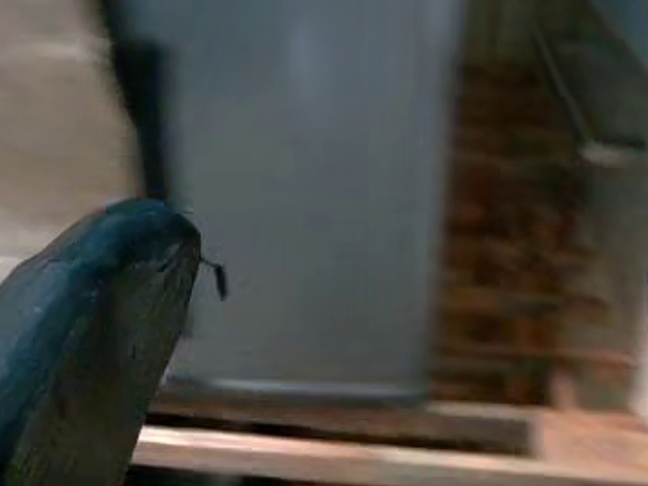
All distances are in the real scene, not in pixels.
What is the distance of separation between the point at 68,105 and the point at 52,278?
0.18 m

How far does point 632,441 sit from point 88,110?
23.8cm

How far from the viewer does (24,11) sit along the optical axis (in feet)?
0.72

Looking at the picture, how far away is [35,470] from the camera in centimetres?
6.4

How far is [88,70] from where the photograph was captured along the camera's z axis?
23.1 centimetres

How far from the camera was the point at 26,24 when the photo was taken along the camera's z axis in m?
0.22

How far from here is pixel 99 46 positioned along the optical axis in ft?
0.74

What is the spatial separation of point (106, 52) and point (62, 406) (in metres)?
0.18

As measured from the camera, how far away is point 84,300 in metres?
0.07

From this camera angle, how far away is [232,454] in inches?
11.93

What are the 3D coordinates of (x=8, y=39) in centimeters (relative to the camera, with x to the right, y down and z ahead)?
(-9.6, -6.2, 22.5)

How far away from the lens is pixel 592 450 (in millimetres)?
295

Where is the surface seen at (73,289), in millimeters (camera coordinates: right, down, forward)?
(-23, 4, 71)

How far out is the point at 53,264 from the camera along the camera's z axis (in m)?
0.07

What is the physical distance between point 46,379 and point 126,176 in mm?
195

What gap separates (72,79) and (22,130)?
0.03 meters

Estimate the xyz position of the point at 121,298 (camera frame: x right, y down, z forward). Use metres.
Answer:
(-0.021, 0.006, 0.079)
